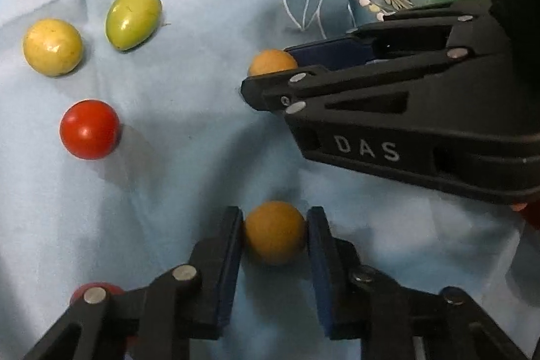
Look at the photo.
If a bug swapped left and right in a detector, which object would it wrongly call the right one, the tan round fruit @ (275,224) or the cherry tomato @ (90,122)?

the cherry tomato

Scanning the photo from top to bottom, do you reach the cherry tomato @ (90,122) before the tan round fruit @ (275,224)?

yes

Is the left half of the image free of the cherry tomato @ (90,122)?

no

